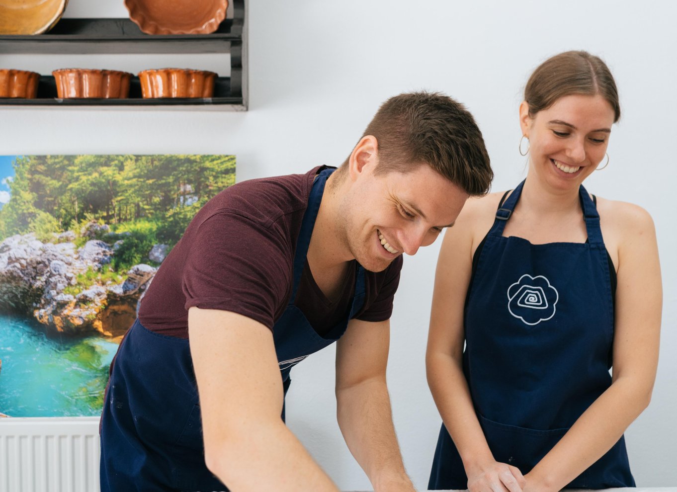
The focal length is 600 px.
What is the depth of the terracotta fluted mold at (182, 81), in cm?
176.2
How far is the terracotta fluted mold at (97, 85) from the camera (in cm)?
176.6
